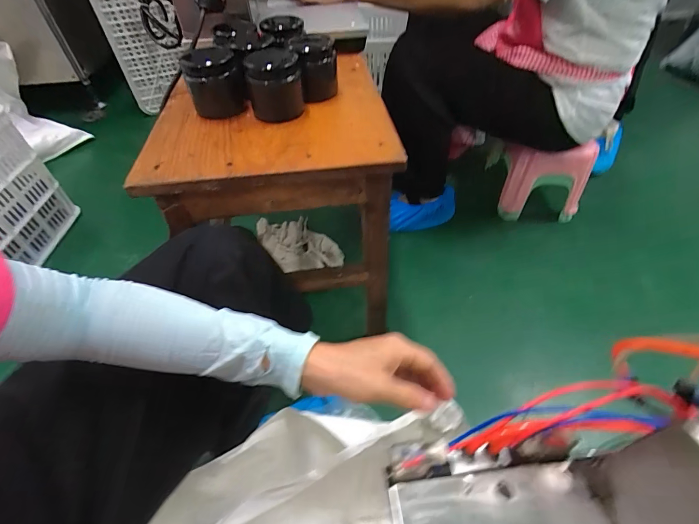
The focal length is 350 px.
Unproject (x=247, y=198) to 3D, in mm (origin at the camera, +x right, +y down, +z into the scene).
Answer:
(-118, -73, 409)

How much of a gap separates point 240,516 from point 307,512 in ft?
0.325

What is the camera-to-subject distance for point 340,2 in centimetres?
67.5

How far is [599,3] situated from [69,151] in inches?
62.00

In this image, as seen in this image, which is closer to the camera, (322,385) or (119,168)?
(322,385)

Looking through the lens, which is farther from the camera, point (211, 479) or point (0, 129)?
point (0, 129)

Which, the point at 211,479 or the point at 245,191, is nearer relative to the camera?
the point at 245,191

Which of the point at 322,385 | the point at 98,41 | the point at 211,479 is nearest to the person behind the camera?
the point at 322,385

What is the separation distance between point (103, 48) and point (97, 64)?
7.8 cm

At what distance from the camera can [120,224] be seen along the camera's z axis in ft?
4.405

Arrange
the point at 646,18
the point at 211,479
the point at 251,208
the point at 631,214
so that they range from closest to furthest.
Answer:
the point at 251,208 → the point at 211,479 → the point at 646,18 → the point at 631,214

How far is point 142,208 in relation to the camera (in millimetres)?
1334

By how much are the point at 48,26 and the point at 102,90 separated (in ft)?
0.725

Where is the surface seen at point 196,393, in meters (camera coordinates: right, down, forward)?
(-0.183, 0.157, 0.424)

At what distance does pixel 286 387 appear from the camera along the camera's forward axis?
304 millimetres

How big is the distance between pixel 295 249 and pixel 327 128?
49.3 centimetres

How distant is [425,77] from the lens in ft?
2.642

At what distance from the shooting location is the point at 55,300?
10.54 inches

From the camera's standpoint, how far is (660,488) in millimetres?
285

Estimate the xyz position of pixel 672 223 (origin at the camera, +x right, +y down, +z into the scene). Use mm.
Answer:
(812, -97, 892)

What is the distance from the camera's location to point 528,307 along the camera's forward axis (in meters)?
0.796

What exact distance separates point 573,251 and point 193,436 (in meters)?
0.926

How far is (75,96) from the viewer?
1345mm
